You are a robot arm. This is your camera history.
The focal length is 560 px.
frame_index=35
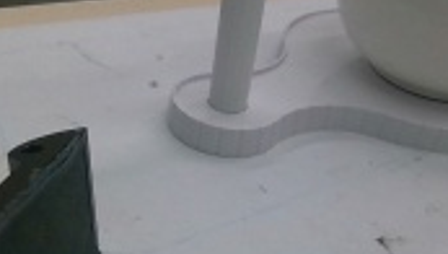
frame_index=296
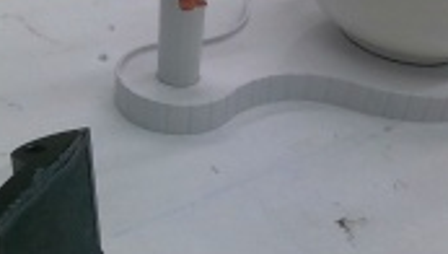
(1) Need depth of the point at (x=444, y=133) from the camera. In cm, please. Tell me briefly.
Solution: 28.1 centimeters.
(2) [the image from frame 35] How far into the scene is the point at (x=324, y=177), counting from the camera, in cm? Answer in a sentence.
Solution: It's roughly 27.1 centimeters from the lens.
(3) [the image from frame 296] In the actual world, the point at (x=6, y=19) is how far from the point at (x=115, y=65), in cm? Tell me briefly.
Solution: Around 7.6 centimeters, point to point.
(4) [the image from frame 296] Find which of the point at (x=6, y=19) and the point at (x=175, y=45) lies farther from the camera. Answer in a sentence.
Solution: The point at (x=6, y=19) lies farther out.
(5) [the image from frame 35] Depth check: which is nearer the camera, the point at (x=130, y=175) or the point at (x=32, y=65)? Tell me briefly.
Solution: The point at (x=130, y=175), by the look of it.
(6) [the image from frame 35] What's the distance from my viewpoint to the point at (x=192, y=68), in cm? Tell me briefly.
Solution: Depth: 34.7 centimeters.
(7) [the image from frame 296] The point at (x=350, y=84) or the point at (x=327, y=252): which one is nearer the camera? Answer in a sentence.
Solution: The point at (x=327, y=252) is nearer the lens.
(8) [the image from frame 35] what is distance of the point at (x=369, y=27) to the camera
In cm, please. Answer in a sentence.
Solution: That's 30.6 centimeters.
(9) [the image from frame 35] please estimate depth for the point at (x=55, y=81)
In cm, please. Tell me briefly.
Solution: Estimated at 31.1 centimeters.
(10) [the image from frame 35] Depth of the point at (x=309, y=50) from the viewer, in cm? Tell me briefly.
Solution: 36.1 centimeters, roughly.
